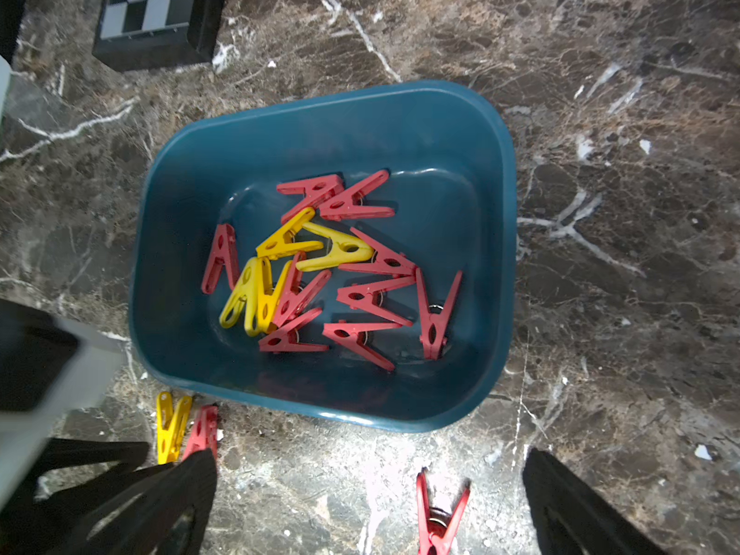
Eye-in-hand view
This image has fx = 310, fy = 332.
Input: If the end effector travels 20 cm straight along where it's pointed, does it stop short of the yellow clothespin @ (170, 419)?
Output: Nope
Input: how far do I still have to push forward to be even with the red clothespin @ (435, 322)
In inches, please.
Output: Approx. 4.1 in
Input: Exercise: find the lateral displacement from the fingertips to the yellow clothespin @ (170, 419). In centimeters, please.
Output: Left: 17.6 cm
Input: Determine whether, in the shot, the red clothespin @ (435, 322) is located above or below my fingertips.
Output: Above
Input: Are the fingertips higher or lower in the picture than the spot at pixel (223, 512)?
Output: Higher
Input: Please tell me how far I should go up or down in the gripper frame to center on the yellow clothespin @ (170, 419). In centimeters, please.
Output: Down: 13.4 cm
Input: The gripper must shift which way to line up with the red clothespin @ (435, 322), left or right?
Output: Right
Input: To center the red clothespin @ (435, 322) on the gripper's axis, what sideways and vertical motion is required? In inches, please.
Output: Right: 1.6 in, then down: 0.8 in
